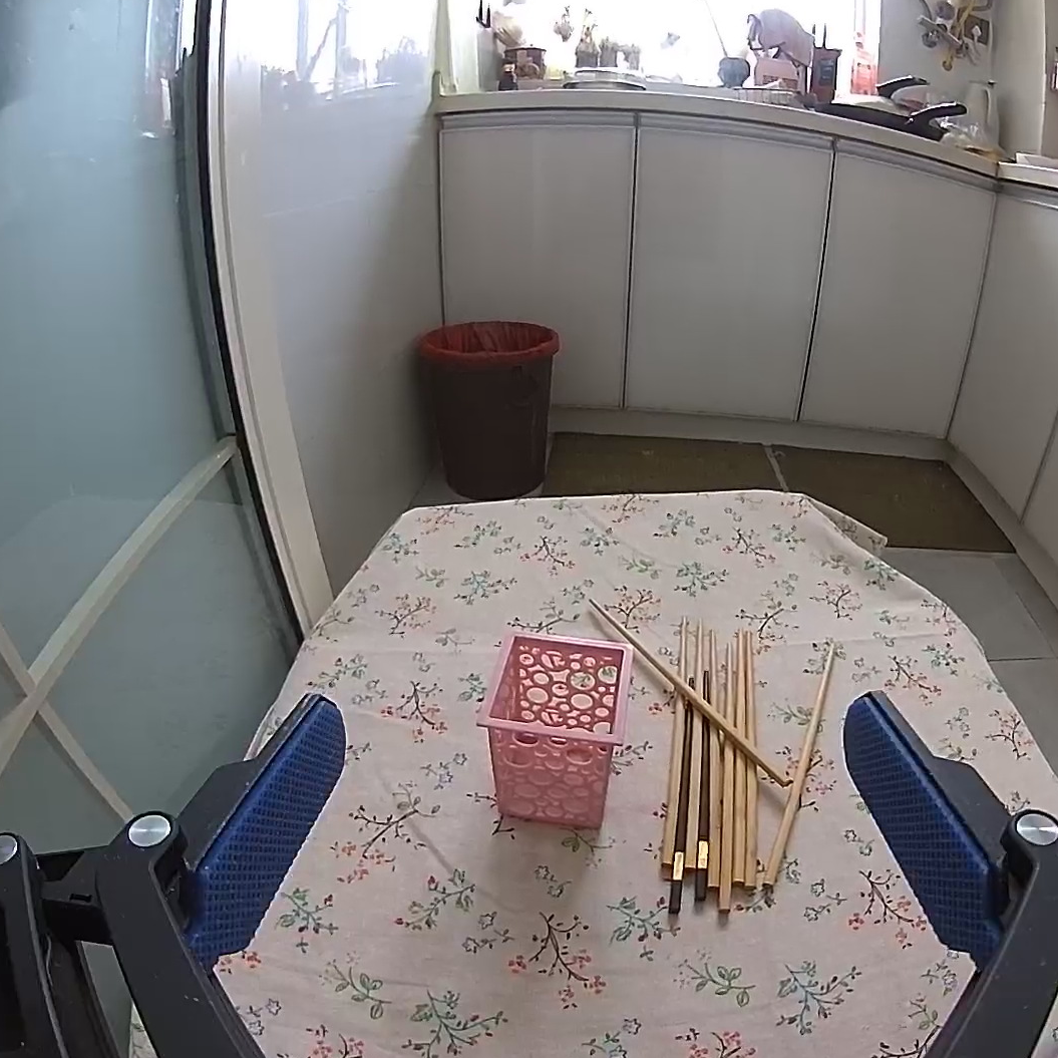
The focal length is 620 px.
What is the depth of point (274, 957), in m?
0.261
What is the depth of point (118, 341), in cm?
26.8
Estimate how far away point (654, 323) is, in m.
1.250
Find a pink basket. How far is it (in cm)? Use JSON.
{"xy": [556, 700], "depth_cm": 39.1}
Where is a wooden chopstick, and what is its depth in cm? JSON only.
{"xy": [717, 718], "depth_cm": 42.7}
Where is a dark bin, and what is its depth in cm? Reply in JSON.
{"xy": [488, 374], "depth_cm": 103.3}
